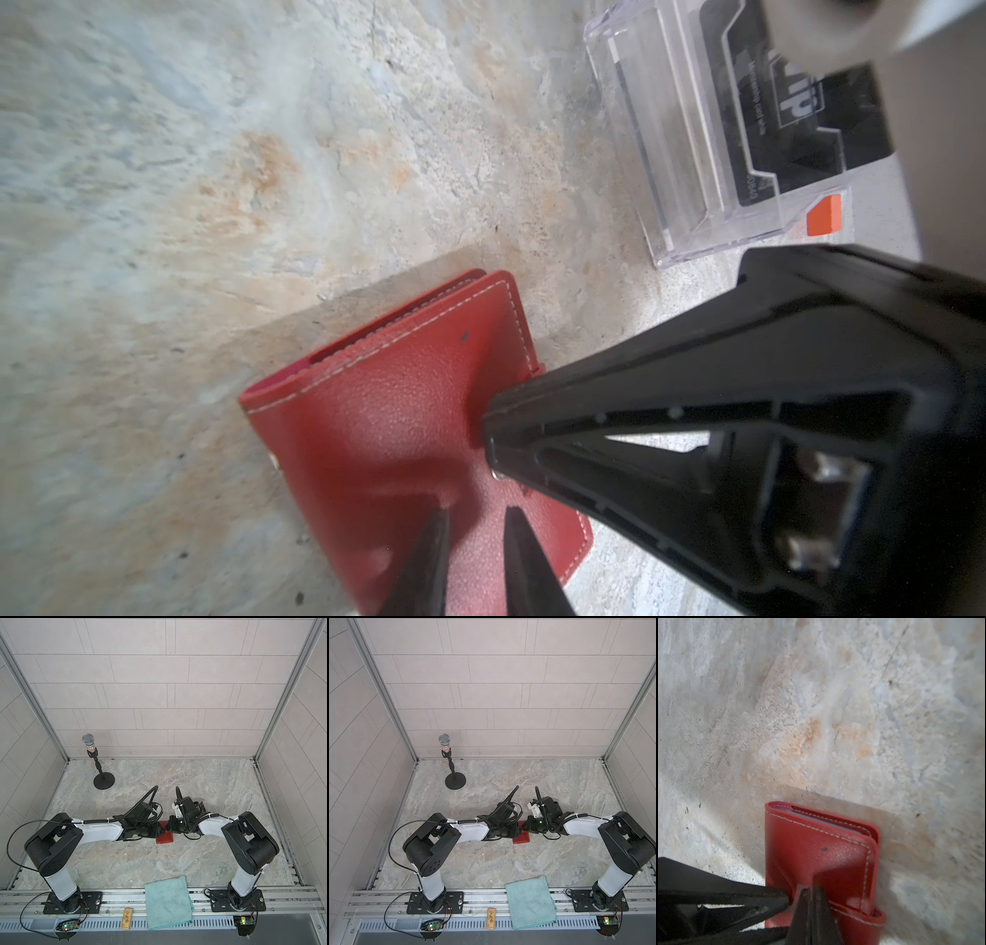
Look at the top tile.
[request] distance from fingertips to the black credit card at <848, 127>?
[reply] 20.6 centimeters.
